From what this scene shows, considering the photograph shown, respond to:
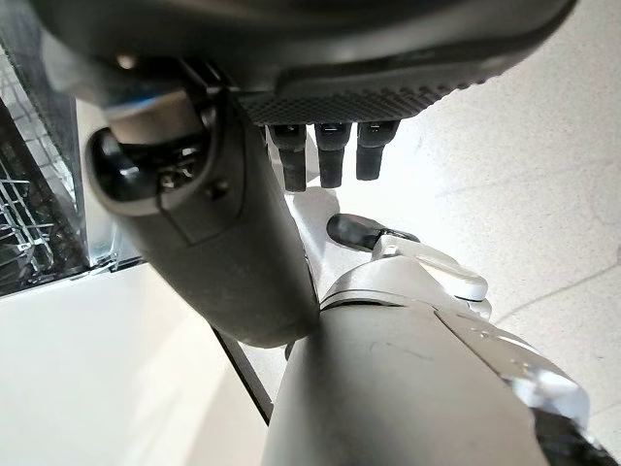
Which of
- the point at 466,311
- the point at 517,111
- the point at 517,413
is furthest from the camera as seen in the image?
the point at 517,111

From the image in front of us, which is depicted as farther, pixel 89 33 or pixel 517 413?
pixel 517 413

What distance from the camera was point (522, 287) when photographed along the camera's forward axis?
0.78 metres

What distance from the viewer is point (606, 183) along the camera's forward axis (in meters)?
0.69

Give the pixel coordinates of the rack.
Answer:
(16, 206)

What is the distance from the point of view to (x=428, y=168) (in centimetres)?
73.0

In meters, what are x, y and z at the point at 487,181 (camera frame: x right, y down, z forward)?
(0.444, -0.154, 0.733)

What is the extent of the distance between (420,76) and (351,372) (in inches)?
2.46

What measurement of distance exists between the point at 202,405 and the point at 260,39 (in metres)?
0.62

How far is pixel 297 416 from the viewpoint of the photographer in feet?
0.22

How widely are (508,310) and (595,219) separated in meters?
0.30

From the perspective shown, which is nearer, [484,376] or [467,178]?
[484,376]

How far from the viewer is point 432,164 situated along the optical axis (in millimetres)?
729

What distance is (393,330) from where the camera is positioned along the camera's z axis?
0.274 ft

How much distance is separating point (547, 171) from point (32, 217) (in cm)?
105.0

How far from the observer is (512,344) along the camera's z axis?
89 mm

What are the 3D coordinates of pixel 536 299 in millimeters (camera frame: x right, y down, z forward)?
(606, 152, 785)

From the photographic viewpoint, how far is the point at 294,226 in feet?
0.22
